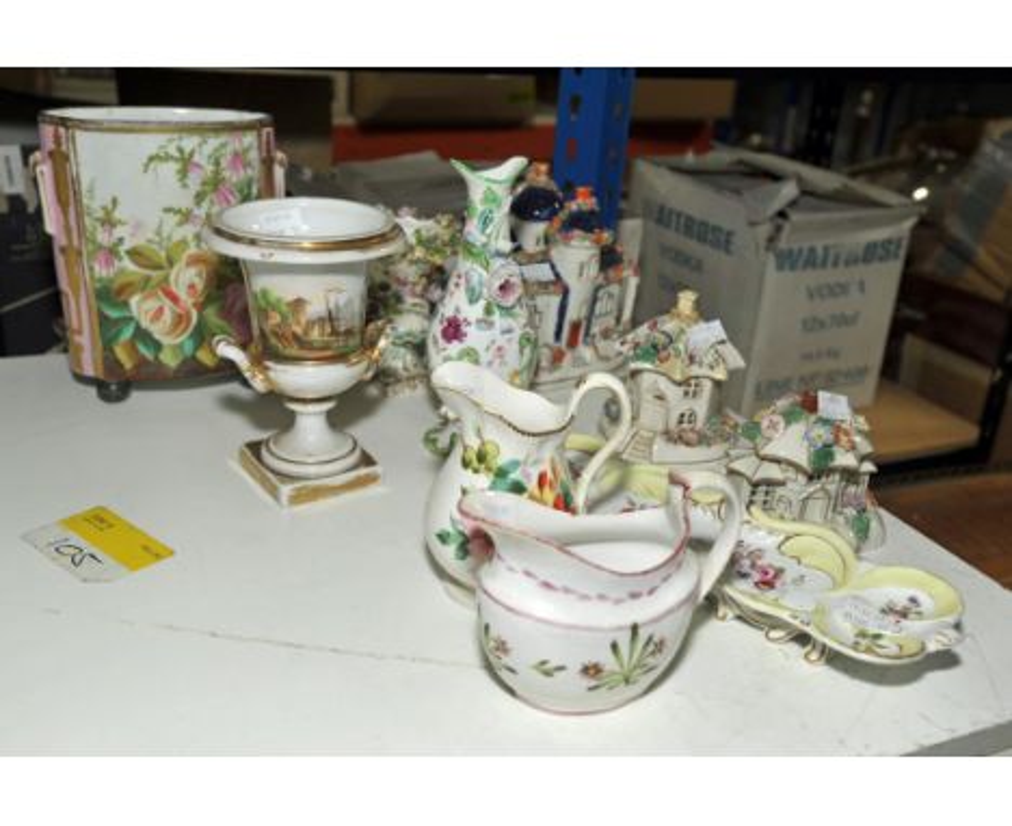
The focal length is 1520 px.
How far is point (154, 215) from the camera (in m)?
0.964
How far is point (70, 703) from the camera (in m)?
0.752
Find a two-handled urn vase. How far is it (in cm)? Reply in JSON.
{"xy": [305, 331], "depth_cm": 89.5}
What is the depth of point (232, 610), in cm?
82.1
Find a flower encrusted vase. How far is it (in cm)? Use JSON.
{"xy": [487, 286], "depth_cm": 94.0}
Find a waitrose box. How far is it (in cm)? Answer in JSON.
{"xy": [775, 267], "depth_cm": 110.3}
